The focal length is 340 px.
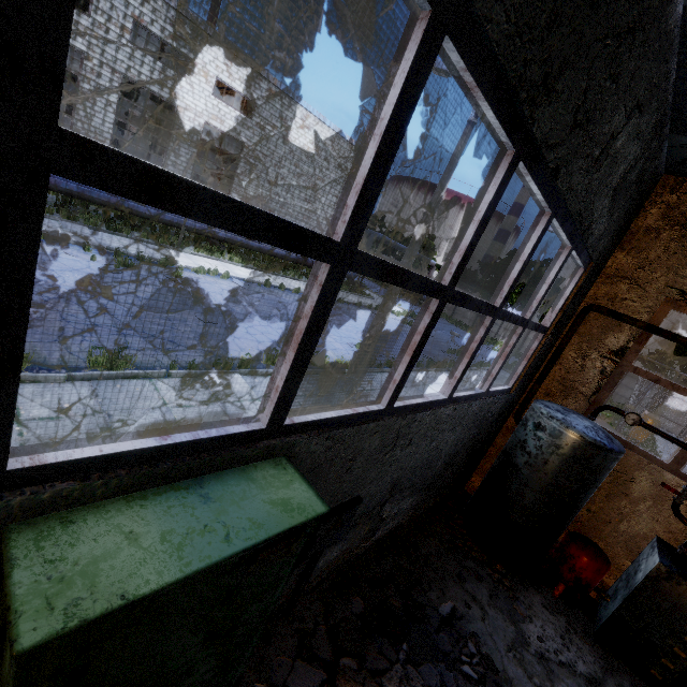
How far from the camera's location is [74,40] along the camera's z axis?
16.4 metres

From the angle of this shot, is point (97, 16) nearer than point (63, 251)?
No

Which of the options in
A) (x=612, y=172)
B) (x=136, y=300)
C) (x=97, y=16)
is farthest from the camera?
(x=97, y=16)

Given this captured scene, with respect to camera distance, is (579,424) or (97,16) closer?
(579,424)

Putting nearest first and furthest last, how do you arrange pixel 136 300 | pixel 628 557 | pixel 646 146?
1. pixel 646 146
2. pixel 628 557
3. pixel 136 300

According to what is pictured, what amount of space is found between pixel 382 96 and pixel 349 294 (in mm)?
25933

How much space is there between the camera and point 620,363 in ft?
19.8

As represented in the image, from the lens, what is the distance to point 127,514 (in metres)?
1.51

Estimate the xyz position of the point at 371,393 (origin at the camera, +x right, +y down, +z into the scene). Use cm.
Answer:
(89, 157, 1080)

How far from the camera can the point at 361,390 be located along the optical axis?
35.1 feet

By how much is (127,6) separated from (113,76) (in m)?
3.17

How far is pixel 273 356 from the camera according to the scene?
31.6ft

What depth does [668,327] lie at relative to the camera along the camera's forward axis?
7438 cm

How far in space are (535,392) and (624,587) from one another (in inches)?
125

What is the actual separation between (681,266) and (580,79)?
4.87 m

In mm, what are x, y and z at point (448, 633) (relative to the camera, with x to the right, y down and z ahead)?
(1326, 3678, 4352)

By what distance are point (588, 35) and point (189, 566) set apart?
12.7 feet

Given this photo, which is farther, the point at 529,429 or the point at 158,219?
the point at 158,219

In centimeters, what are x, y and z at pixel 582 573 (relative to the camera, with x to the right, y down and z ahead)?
(381, 367, 548)

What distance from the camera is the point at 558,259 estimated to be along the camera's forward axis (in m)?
4.55

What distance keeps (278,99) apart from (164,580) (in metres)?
28.7

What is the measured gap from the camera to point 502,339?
38219mm

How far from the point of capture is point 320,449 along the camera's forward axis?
103 inches
